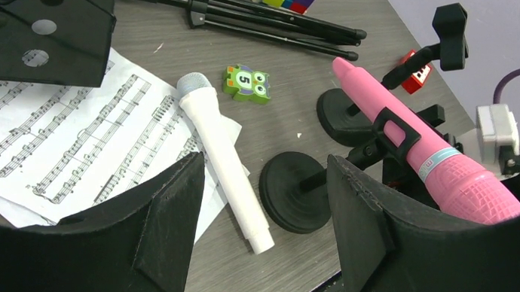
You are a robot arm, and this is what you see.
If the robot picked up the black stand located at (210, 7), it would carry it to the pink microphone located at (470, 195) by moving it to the right in the frame.
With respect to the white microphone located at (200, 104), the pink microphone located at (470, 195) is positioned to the right in the frame.
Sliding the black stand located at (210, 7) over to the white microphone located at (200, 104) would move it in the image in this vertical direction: down.
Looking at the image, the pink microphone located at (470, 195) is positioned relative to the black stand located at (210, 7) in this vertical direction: down.
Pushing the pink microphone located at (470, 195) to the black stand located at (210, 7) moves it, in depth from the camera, farther
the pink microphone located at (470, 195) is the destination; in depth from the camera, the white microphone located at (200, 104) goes closer
